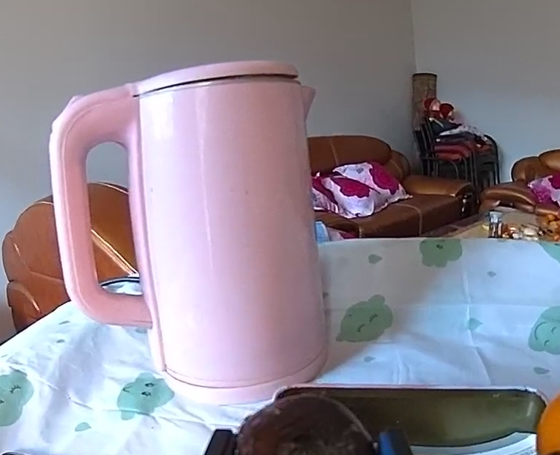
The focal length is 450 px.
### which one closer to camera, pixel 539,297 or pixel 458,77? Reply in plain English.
Pretty sure it's pixel 539,297.

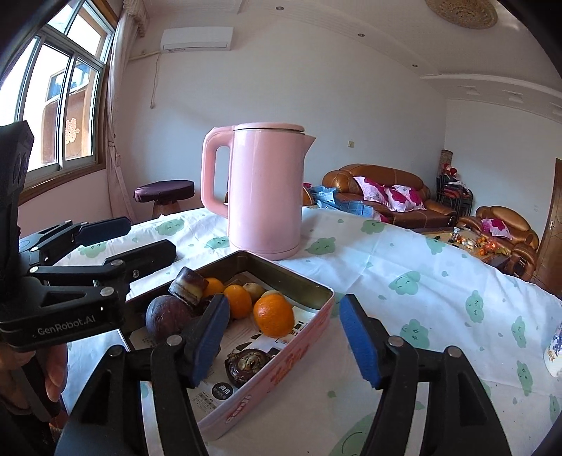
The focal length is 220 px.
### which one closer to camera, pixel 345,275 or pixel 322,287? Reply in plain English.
Pretty sure it's pixel 322,287.

